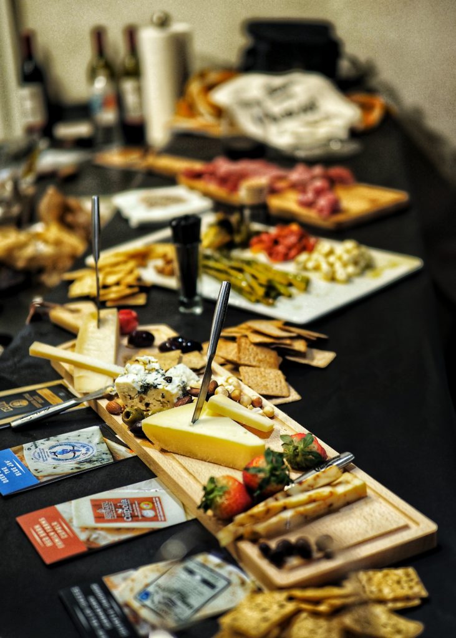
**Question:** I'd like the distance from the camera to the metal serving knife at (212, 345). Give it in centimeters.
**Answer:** 99.0 centimeters

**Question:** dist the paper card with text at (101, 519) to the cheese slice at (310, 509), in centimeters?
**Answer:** 17.7 centimeters

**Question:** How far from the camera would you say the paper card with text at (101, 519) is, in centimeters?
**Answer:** 92.4 centimeters

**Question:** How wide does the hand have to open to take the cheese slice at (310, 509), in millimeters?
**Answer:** 22 millimeters

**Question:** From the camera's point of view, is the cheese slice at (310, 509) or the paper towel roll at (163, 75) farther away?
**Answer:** the paper towel roll

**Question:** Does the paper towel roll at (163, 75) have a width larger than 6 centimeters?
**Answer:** yes

